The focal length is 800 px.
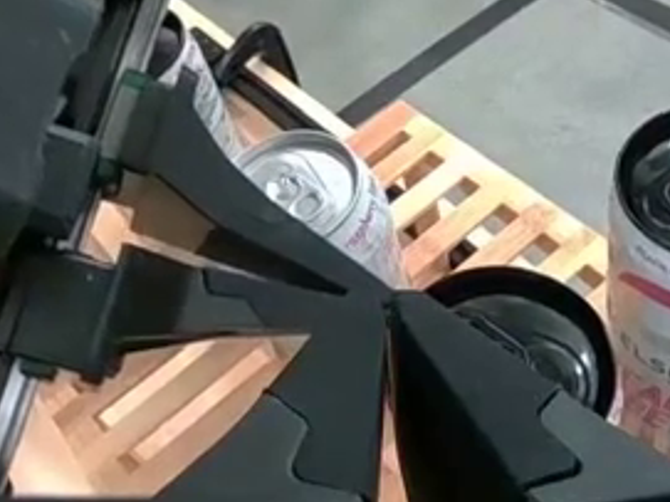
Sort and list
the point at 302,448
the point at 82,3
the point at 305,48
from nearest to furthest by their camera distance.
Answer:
the point at 302,448 < the point at 82,3 < the point at 305,48

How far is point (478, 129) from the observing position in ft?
5.801

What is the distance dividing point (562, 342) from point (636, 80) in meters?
1.721

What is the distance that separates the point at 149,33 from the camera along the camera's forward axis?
19.9cm

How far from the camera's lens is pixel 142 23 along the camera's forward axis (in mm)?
198

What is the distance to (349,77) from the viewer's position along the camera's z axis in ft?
6.427

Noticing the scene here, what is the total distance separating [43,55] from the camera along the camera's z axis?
12.5cm

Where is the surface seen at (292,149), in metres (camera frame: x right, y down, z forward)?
(-0.016, -0.037, 0.293)

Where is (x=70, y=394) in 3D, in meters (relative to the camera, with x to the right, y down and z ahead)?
(-0.132, 0.071, 0.401)

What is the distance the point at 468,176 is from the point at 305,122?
30.1 centimetres

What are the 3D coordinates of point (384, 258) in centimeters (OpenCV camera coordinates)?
(1.7, 0.2, 28.8)

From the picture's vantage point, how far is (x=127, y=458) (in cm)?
37.2

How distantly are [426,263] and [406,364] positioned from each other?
12.07 inches

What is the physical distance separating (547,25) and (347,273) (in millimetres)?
1863

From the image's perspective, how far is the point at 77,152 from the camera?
0.170 meters

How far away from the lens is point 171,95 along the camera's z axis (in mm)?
182

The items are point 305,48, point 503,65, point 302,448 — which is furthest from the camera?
point 305,48

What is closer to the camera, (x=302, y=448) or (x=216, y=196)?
(x=302, y=448)

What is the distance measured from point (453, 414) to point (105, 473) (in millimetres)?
328

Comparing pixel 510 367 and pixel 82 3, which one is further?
pixel 82 3

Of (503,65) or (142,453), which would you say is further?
(503,65)

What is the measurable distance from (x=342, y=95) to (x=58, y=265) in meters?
1.802

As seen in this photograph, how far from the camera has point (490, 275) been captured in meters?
0.201
